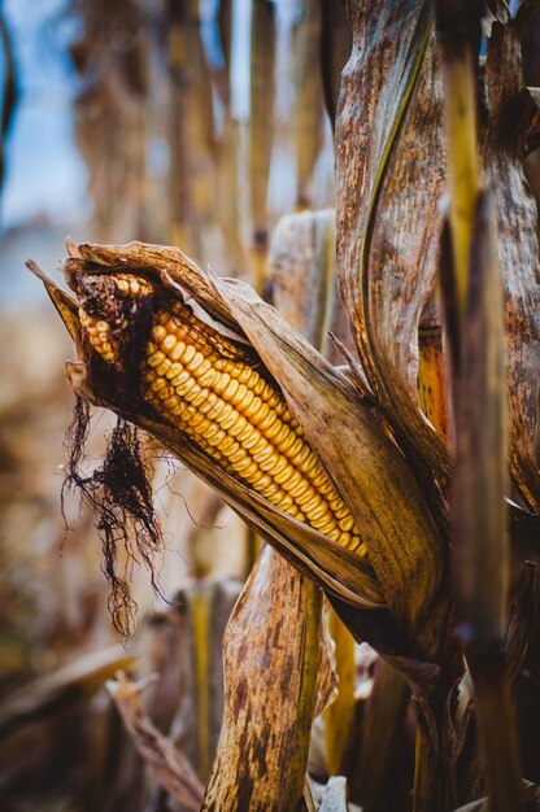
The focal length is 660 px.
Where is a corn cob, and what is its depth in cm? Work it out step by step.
Location: (221, 404)
Edge pixels: (88, 279), (364, 546)
Size in pixels = √((364 − 88)² + (546 − 279)²) = 384 px
Actual size ≈ 15.1 cm
Depth = focal length × actual size / size in pixels = 660 × 15.1 / 384 = 26.0 cm
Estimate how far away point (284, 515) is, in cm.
26.6
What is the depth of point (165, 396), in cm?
25.0
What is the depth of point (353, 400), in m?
0.274
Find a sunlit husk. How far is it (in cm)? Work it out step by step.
Location: (331, 441)
Edge pixels: (136, 243), (429, 605)
Size in pixels = √((429 − 136)² + (605 − 243)²) = 466 px
Actual size ≈ 18.8 cm
Depth = focal length × actual size / size in pixels = 660 × 18.8 / 466 = 26.6 cm
